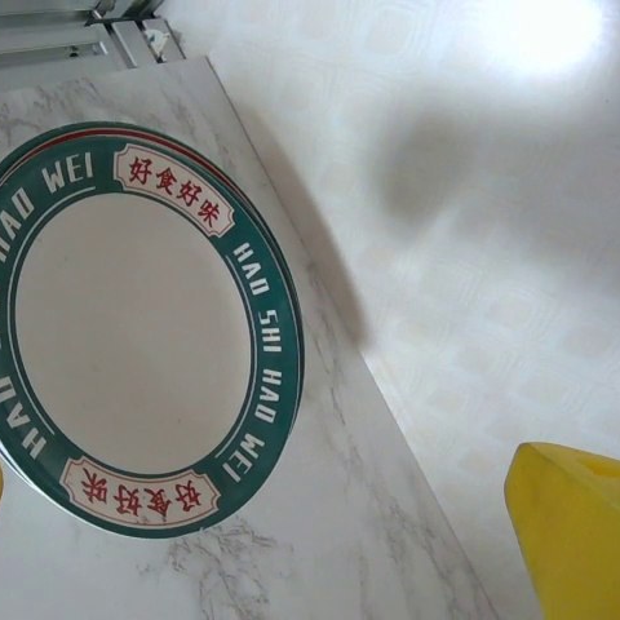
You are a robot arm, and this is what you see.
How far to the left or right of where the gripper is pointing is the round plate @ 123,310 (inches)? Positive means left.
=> 2.4
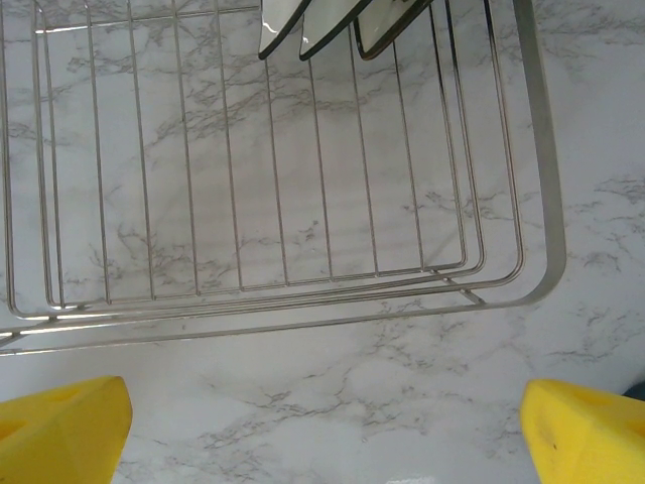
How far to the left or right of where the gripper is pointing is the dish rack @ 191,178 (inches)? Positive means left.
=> 3.9
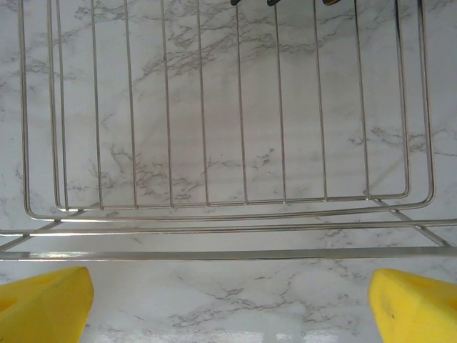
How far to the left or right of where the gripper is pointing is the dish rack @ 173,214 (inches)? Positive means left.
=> 2.0
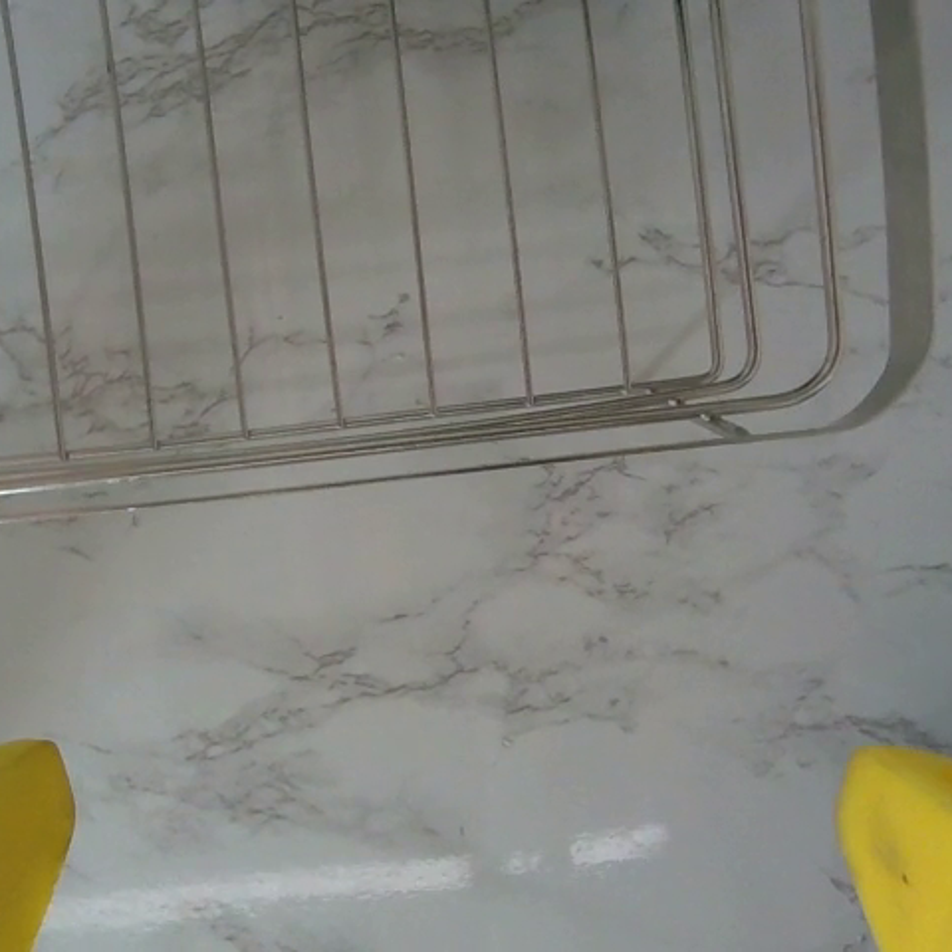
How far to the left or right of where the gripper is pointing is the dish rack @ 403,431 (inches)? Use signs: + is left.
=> 0.7
